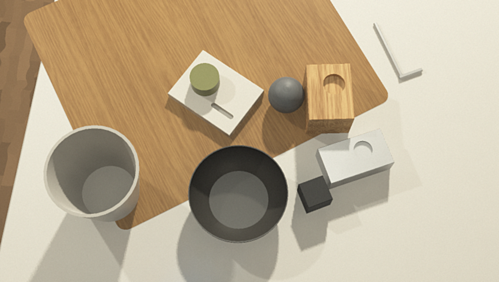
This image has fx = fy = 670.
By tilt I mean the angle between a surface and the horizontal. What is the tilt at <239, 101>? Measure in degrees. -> 0
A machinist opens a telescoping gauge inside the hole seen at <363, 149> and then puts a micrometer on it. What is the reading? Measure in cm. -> 2.0
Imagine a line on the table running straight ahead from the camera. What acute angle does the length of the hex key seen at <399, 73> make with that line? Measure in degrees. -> 20
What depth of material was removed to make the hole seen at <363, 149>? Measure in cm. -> 0.3
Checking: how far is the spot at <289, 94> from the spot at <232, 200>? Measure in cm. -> 12.8
